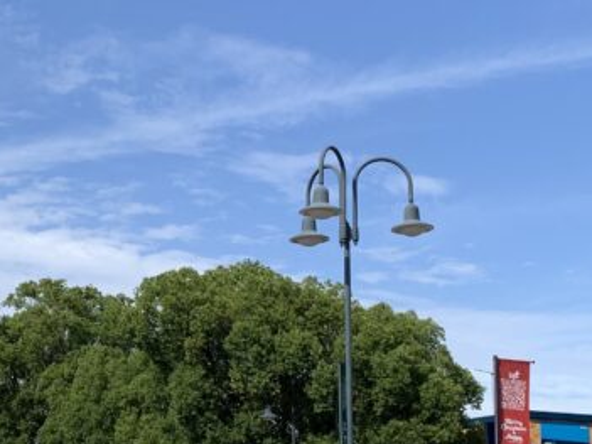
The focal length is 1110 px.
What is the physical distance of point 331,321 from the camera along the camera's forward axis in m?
40.3

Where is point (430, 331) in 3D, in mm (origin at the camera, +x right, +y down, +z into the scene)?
(5240, 4371, 44762)

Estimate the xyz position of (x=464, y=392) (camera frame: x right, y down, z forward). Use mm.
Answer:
(6025, 6204, 41021)

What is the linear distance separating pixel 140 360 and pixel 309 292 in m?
9.44

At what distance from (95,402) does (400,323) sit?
1562 centimetres

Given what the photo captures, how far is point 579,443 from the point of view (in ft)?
129

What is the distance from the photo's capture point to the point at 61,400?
5251cm

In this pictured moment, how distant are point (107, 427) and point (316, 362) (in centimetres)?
1374

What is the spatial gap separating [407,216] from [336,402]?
2081 centimetres

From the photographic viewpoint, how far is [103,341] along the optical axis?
55.4 meters

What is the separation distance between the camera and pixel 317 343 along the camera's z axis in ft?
128

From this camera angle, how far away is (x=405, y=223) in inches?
695

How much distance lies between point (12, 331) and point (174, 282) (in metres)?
19.5

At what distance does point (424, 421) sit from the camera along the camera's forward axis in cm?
3793

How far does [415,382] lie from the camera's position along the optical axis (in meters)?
38.9

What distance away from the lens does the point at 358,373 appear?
38673 mm

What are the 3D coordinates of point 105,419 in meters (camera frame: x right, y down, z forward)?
(-8.40, 8.71, 48.03)
